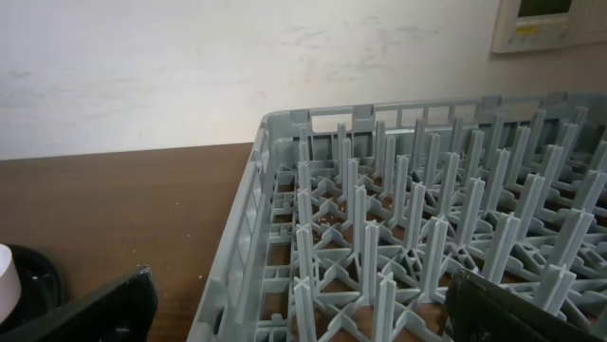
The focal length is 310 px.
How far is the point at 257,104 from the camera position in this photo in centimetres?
60.0

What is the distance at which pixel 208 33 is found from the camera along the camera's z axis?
541 mm

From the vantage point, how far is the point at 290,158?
496 mm

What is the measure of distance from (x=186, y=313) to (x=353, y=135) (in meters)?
0.329

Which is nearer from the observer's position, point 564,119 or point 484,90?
point 564,119

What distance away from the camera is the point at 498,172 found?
333mm

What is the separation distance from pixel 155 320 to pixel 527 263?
1.172 ft

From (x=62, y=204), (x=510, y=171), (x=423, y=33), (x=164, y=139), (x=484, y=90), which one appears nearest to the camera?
(x=510, y=171)

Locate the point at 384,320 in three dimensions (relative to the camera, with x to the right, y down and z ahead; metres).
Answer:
(0.056, 0.100, 0.204)

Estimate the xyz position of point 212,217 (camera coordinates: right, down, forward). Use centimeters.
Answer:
(-12.2, 6.5, 42.7)

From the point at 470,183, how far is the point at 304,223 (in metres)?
0.177

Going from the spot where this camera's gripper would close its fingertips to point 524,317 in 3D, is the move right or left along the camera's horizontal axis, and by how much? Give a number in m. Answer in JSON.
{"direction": "right", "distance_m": 0.047}

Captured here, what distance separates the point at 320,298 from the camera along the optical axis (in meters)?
0.271

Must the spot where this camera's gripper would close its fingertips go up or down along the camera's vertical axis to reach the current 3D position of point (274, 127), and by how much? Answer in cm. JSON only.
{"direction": "up", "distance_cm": 9.9}

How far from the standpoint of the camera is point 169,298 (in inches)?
12.18

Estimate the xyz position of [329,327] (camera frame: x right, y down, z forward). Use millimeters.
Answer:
(23, 124, 242)

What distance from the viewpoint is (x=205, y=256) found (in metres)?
0.358

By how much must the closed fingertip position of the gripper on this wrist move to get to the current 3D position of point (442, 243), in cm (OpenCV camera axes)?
(11.4, 2.4, 15.2)

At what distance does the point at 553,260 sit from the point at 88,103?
2.467 feet

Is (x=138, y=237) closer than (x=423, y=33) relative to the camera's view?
Yes

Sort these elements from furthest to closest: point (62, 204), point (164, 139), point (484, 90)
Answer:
point (164, 139), point (484, 90), point (62, 204)

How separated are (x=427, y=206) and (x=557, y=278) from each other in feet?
0.584

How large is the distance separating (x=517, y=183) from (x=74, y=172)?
745 mm

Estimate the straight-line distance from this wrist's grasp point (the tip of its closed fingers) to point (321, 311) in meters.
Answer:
0.190

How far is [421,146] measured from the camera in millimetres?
440

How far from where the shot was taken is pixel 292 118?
0.476m

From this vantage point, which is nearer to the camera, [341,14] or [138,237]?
[138,237]
